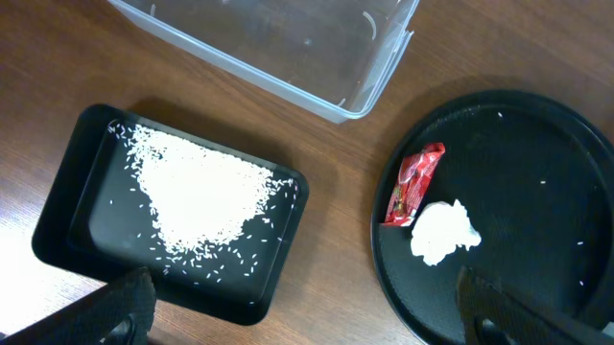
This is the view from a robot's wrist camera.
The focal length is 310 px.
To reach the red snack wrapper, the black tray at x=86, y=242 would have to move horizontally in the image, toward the right.
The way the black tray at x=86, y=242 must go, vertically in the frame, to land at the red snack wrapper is up.
